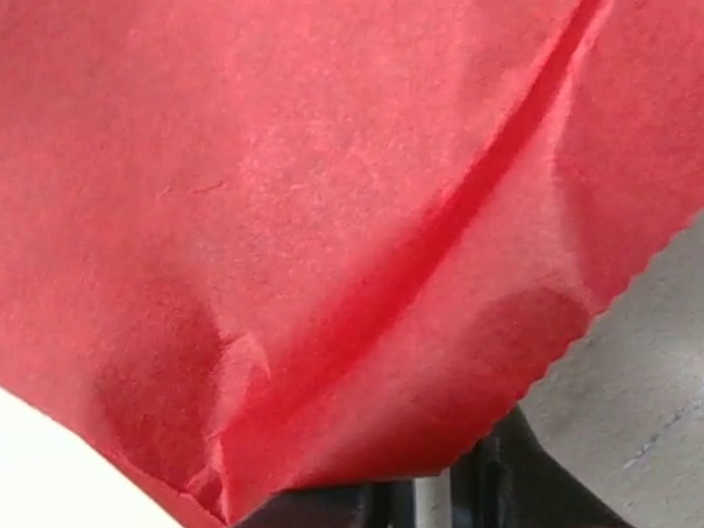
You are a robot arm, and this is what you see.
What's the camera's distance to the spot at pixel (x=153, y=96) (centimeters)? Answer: About 15.5 cm from the camera.
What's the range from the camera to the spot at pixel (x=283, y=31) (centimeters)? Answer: Roughly 14.3 cm.
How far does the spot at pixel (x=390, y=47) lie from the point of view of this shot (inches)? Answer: 5.3 in or so.
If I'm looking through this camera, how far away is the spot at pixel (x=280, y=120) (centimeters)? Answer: The camera is 14.3 cm from the spot at pixel (x=280, y=120).
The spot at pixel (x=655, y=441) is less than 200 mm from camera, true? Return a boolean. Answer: True
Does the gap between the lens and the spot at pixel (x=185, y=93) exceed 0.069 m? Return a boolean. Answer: True
